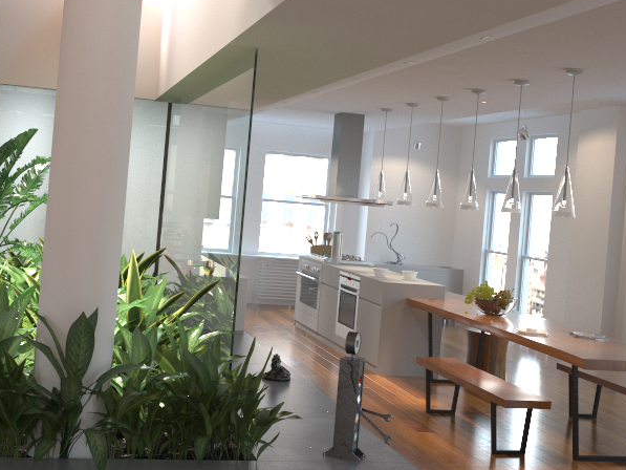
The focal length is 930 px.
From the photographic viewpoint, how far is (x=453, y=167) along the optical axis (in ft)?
43.2

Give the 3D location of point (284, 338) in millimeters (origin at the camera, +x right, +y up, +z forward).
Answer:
(-308, -1110, 10075)

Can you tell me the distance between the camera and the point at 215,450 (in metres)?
4.09

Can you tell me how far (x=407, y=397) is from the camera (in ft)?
24.8

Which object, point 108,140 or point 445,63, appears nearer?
point 108,140

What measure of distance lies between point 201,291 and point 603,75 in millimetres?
3260

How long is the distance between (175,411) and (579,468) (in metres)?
2.99

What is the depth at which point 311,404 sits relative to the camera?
5244 millimetres

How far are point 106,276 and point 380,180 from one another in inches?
241

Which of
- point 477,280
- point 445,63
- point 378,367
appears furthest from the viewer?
point 477,280

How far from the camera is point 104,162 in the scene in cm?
382

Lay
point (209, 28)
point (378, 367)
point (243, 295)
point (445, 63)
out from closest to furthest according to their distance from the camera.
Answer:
point (209, 28) < point (445, 63) < point (243, 295) < point (378, 367)

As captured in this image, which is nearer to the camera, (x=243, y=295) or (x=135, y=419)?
(x=135, y=419)

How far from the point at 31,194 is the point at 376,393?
315 centimetres

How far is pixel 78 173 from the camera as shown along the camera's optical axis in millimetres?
3796

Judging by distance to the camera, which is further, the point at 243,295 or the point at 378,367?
the point at 378,367

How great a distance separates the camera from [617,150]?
941 centimetres

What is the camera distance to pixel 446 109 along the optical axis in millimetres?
9345

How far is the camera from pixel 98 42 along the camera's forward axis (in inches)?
149

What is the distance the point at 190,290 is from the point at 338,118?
4814 millimetres

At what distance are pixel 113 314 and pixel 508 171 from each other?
8.76 meters

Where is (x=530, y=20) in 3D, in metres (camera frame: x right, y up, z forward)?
(0.92, 0.91, 3.96)

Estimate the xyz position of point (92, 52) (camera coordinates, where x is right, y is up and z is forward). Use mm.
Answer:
(-908, 750, 3776)
